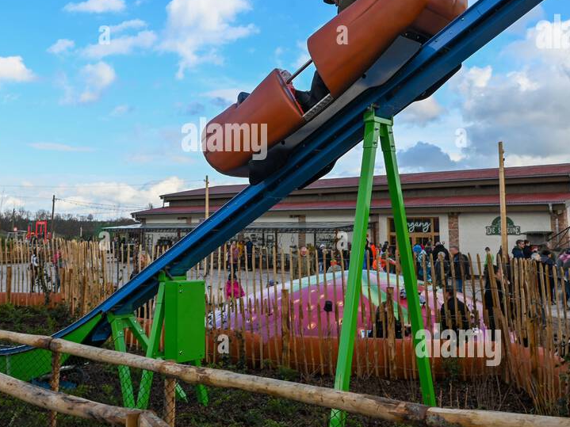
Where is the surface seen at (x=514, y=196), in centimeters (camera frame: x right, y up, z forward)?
(912, 71, 2674)

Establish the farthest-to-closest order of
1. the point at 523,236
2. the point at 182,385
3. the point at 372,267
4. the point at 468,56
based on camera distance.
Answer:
the point at 523,236
the point at 372,267
the point at 182,385
the point at 468,56

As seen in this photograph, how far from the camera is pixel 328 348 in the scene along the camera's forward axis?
8.38 metres

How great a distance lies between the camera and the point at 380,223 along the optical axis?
28364 millimetres

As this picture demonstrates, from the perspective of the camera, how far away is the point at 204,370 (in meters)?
3.32

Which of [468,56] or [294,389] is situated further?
[468,56]

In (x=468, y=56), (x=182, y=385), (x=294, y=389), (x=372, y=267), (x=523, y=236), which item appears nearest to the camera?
(x=294, y=389)

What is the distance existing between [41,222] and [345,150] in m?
32.8

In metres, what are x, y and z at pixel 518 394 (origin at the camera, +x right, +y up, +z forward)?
(2.49, -1.94, 7.34)

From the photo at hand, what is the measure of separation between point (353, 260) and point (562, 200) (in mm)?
21522

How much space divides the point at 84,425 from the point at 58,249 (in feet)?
29.0

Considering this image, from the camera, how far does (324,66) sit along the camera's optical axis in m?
5.27

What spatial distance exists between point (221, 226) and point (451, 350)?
11.0 feet

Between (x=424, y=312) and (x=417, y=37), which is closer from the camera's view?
(x=417, y=37)

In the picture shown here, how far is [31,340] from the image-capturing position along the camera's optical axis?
5.06 meters

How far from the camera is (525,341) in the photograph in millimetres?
7532

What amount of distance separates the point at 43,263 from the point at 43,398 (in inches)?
485

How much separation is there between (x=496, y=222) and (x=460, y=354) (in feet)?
62.7

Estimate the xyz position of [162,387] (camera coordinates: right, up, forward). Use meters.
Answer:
(-1.53, -2.17, 8.07)

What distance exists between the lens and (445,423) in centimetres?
251

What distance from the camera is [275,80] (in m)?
5.70

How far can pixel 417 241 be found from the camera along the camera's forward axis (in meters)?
28.8

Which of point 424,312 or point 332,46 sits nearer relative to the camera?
point 332,46
